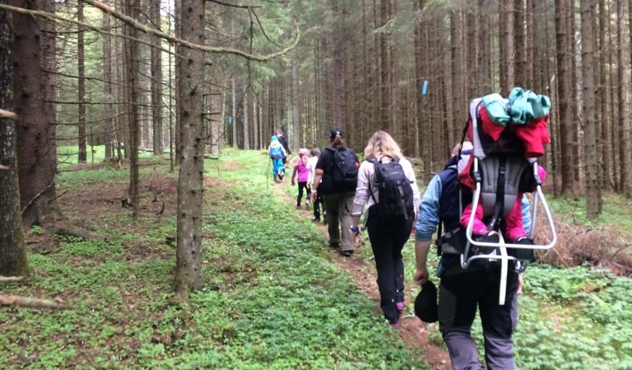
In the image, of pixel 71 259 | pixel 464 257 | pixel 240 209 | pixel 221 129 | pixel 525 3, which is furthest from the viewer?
pixel 221 129

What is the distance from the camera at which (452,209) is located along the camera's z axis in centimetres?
328

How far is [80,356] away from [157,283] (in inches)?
66.8

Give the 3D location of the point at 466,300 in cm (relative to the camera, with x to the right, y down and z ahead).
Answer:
(111, 86, 325)

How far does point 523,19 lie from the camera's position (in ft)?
41.1

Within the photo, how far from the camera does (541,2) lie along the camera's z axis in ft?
63.2

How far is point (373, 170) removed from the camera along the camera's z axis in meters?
5.11

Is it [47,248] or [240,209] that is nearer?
[47,248]

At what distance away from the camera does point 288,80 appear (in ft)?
131

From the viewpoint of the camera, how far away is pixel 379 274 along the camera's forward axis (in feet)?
16.6

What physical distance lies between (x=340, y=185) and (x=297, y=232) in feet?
7.16

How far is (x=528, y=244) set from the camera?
2.98 meters

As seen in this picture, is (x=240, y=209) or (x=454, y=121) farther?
(x=454, y=121)

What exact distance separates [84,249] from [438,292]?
5646mm

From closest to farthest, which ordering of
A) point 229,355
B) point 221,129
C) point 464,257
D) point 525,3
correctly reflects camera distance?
point 464,257
point 229,355
point 525,3
point 221,129

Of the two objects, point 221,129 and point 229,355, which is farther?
point 221,129

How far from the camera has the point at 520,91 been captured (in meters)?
2.93

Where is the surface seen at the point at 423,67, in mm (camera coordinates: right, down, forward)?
(4374, -4777, 18036)

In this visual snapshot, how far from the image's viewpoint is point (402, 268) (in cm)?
523

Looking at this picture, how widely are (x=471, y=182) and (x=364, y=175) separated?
2.15 metres

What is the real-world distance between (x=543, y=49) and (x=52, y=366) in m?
22.4

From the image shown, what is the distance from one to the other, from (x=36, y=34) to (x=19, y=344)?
5.34 m

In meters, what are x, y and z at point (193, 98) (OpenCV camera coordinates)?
(-1.42, -0.99, 5.09)
